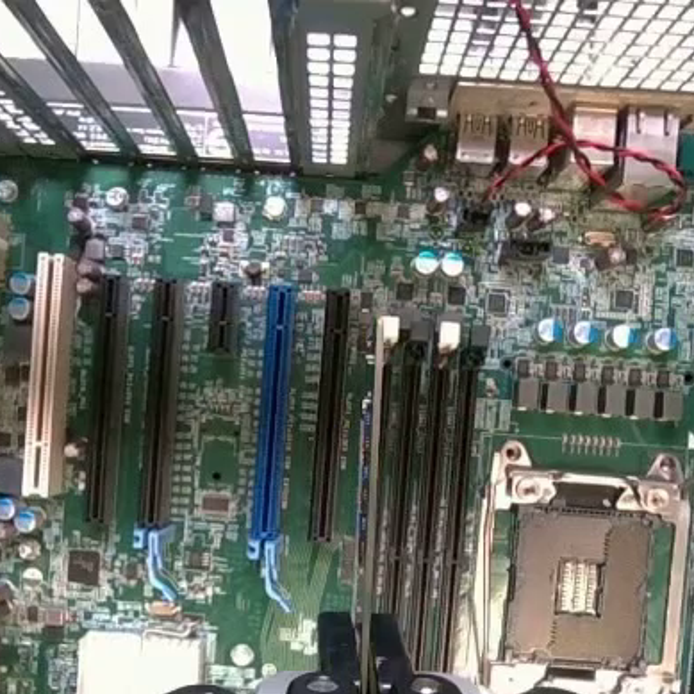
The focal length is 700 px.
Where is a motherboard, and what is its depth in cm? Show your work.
Location: (220, 361)
Edge pixels: (395, 166), (412, 655)
Span in the image = sqrt((412 - 395)**2 + (655 - 166)**2) = 489 px
True span ~ 17.9 cm
Depth = focal length * true span / span in the image = 700 * 17.9 / 489 = 25.6 cm
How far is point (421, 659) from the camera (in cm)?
25.5
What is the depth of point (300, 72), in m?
0.180
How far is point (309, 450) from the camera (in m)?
0.259
